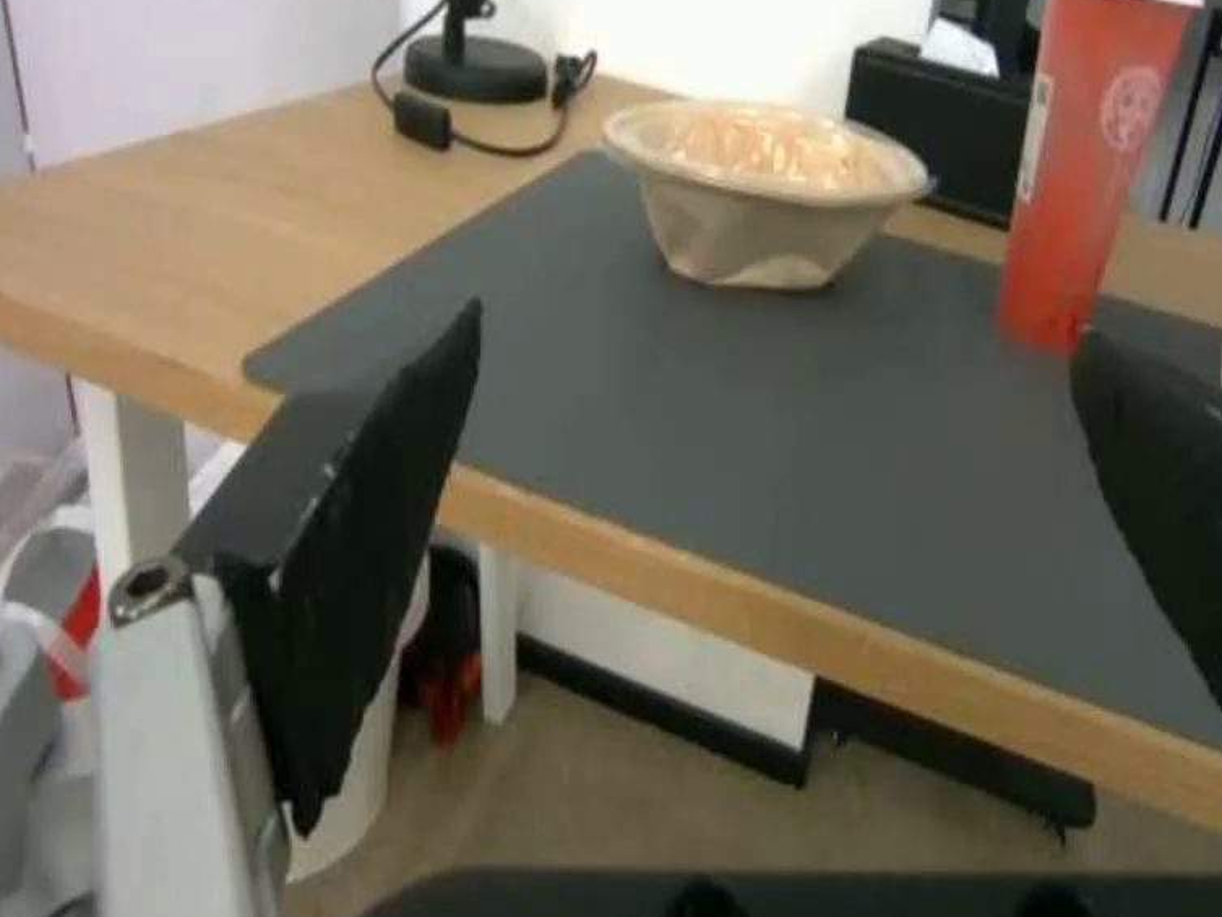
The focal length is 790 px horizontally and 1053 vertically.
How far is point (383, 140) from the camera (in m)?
0.640
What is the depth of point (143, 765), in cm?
6.6
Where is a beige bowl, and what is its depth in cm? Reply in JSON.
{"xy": [765, 195], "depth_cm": 44.1}
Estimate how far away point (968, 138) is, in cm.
70.4
